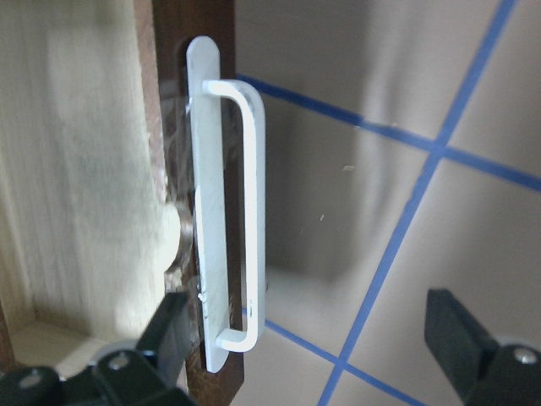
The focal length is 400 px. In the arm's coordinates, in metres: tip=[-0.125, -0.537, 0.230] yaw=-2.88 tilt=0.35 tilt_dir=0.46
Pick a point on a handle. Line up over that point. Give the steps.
Handle: pixel (246, 211)
Spot straight below the gripper: (374, 186)
Offset right in the picture ≈ -0.050 m
Offset up in the picture ≈ 0.017 m (as if seen from straight overhead; perspective puts the point's pixel below the landing spot)
Picture right, in the arm's axes = (cos(yaw), sin(yaw)) = (cos(-2.88), sin(-2.88)) = (-0.966, -0.259)
Picture up, in the arm's axes = (-sin(yaw), cos(yaw)) = (0.259, -0.966)
Move = offset right × picture right + offset up × picture up = -0.050 × (-0.966, -0.259) + 0.017 × (0.259, -0.966) = (0.053, -0.003) m
Goal = tip + move = (-0.125, -0.537) + (0.053, -0.003) = (-0.072, -0.540) m
Distance to move = √(0.053² + (-0.003)²) = 0.053 m
Lined up to begin with (within 0.02 m)? 0.053 ≥ 0.02, so no
